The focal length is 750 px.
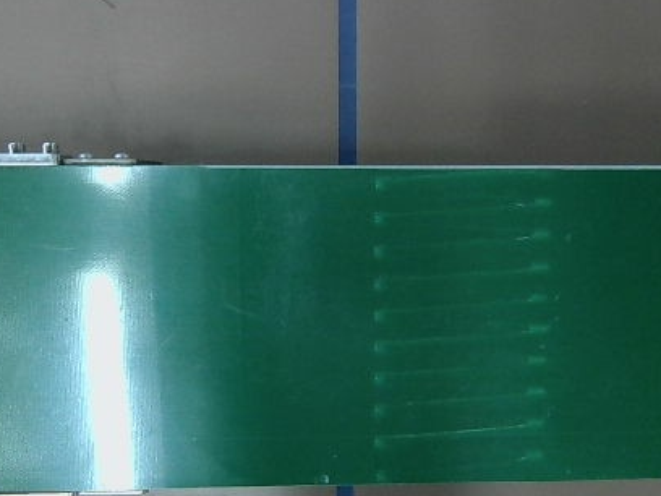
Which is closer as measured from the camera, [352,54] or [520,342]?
[520,342]

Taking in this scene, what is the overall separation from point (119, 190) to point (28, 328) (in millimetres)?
76

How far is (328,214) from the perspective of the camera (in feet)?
1.130

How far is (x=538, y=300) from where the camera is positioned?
0.353 m

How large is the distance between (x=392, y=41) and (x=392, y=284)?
140 mm

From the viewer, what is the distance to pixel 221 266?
0.343m

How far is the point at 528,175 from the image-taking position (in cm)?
34.9

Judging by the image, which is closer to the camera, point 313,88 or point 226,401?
point 226,401

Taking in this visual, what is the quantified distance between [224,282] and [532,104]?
0.647 ft

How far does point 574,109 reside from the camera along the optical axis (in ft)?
1.365

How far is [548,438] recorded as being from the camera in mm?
357

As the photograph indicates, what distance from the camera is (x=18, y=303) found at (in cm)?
33.8

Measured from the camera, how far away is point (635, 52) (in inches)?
16.37

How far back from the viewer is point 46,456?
13.48 inches

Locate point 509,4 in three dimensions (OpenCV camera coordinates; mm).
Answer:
(96, -130, 409)

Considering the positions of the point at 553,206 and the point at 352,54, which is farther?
the point at 352,54

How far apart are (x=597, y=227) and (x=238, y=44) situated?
0.205m

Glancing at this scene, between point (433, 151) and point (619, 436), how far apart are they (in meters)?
0.175

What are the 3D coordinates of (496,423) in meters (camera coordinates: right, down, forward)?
(0.079, 0.084, 0.355)

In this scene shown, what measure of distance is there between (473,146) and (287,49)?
11.3 cm

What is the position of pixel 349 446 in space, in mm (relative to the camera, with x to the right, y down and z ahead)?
(9, 94, 351)
